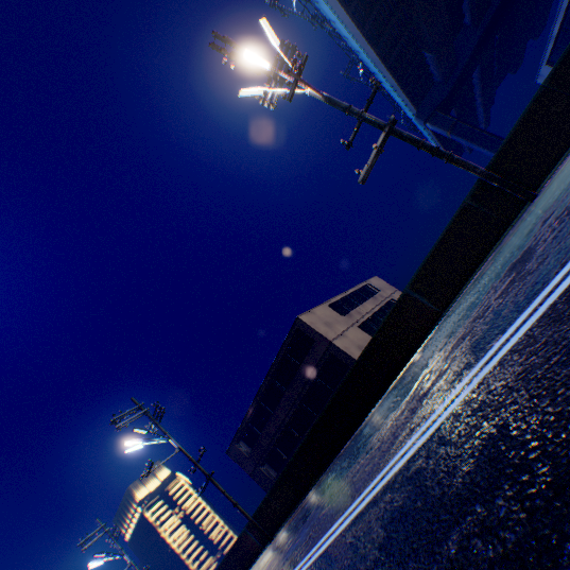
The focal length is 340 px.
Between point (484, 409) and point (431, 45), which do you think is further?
point (431, 45)

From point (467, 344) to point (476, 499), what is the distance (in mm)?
2559

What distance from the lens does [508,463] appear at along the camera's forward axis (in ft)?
3.96

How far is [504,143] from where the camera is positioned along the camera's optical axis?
824 cm

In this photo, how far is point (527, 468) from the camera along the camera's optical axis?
1.08 meters

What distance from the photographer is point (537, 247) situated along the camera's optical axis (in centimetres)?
352

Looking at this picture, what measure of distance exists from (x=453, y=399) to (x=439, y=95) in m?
45.5

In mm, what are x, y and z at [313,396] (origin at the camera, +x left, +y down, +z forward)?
(-2279, 8622, 25485)

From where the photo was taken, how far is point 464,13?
3466cm

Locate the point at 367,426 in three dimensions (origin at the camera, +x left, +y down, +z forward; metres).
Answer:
(-2.12, 3.59, 8.31)

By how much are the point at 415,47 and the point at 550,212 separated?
34200mm

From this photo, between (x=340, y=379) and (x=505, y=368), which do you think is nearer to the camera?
(x=505, y=368)

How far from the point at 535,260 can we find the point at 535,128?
22.1 ft

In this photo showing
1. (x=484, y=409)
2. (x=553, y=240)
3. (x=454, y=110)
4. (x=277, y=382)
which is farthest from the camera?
(x=454, y=110)

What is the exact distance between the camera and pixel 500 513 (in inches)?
41.3

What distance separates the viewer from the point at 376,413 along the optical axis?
8.54m

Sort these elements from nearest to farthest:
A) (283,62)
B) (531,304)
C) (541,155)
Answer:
1. (531,304)
2. (541,155)
3. (283,62)

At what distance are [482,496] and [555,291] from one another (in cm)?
146

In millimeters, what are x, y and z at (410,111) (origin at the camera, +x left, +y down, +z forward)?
(-15468, -20957, 42220)

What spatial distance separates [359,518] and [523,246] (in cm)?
396

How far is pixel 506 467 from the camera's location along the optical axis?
3.94 feet

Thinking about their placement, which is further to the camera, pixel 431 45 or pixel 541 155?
pixel 431 45

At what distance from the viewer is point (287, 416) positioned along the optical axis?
2633 centimetres
